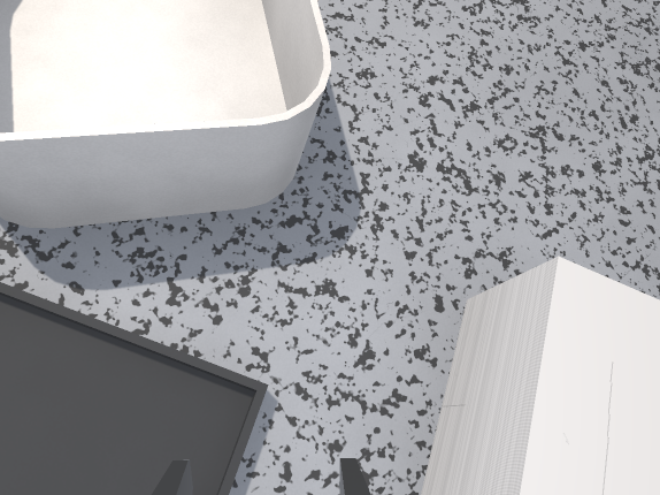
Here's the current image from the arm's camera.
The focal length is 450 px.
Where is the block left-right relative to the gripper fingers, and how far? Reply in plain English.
About 7.1 cm to the right.
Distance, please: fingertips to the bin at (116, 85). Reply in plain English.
I estimate 15.0 cm.
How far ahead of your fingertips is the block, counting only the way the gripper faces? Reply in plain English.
0.8 cm more.
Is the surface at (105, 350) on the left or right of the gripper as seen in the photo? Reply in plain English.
Pretty sure it's left.
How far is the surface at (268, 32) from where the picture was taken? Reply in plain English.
Roughly 19.5 cm from the viewpoint.
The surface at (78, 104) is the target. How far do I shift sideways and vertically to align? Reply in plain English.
I'd say 7.4 cm to the left and 8.9 cm up.
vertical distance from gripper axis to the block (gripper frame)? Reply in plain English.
Shift 1.0 cm up to line up.
